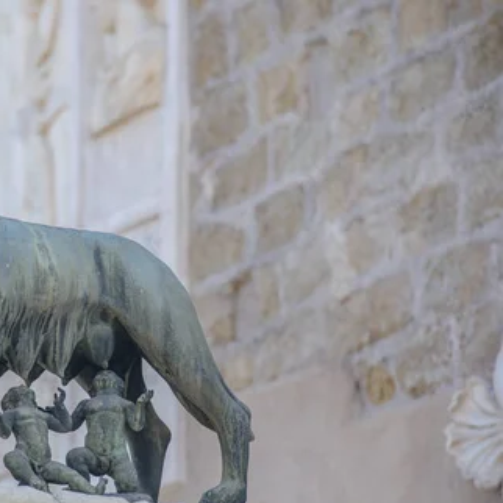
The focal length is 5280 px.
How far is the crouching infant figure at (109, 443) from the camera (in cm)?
858.6
